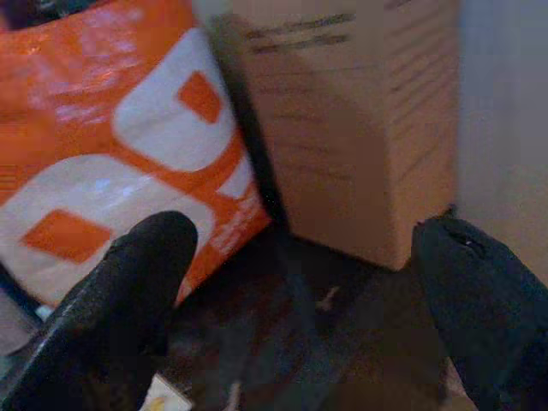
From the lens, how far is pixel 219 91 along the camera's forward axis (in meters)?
0.424

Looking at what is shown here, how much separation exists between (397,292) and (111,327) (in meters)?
0.396

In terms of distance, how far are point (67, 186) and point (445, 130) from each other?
0.412 metres

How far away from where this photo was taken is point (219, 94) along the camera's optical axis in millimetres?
423

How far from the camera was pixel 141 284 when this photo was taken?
69 millimetres

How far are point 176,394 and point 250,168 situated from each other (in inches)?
11.30

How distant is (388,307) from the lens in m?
0.396

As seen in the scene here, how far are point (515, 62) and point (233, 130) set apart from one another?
329 mm

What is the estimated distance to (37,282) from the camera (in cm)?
36.5

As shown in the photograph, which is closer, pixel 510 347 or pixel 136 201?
pixel 510 347

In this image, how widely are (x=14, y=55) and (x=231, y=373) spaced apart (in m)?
0.363

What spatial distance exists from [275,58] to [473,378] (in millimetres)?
349

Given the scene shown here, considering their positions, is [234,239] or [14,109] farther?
[234,239]

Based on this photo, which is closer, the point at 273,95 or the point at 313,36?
the point at 313,36

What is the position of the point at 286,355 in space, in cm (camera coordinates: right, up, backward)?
(1.0, -16.3, -37.5)

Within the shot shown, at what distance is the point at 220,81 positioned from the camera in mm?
433

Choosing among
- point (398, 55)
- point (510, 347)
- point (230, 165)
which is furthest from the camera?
point (230, 165)

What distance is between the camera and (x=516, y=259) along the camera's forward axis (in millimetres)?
72

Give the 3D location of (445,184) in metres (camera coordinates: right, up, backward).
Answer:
(0.221, 0.027, -0.455)

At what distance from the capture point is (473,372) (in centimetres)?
7.2

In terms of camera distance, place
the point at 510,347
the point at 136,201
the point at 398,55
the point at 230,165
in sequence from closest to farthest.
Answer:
the point at 510,347, the point at 398,55, the point at 136,201, the point at 230,165

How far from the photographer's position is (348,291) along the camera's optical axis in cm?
42.5

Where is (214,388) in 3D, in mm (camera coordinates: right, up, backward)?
(-66, -193, -365)
